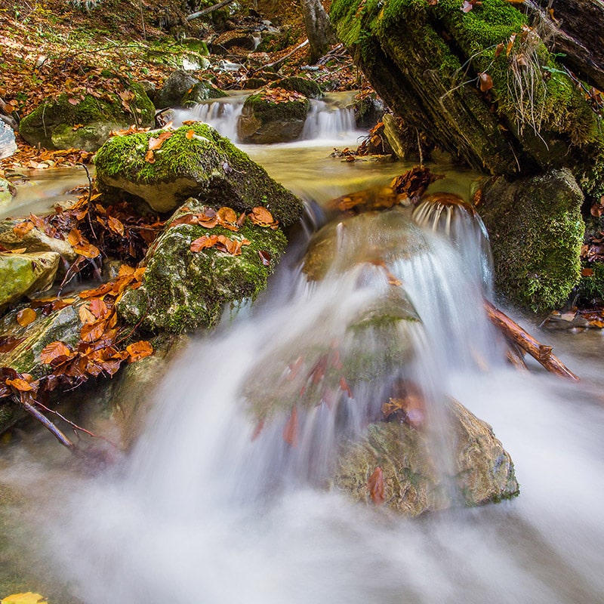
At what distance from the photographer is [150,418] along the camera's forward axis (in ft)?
9.05

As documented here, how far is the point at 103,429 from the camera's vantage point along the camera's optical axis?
9.02 feet

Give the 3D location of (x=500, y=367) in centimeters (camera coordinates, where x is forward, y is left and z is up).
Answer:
(335, -168, -55)

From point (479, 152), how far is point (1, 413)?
4.54 metres

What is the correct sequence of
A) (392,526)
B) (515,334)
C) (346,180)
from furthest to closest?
(346,180) → (515,334) → (392,526)

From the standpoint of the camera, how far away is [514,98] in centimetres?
325

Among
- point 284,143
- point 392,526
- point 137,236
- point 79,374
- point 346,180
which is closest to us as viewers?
point 392,526

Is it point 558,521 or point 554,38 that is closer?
point 558,521

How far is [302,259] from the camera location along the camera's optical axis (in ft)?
13.4

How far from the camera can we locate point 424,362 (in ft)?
9.18

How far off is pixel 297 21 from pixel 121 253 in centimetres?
2081

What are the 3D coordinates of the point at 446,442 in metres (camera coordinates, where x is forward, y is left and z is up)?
(2.31, -0.85, -0.82)

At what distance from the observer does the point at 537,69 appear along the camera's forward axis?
3.18 m

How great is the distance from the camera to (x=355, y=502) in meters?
2.28

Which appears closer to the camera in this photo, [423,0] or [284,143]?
[423,0]

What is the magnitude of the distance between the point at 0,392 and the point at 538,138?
15.2ft

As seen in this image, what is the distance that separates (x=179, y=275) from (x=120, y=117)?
681 centimetres

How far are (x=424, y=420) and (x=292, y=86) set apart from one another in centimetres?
1046

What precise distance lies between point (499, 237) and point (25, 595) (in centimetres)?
430

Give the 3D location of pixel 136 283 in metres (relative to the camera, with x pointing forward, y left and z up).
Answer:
(3.29, 1.38, 0.15)

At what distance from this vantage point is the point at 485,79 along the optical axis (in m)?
3.29

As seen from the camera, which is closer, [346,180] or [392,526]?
[392,526]

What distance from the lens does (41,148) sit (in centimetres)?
773
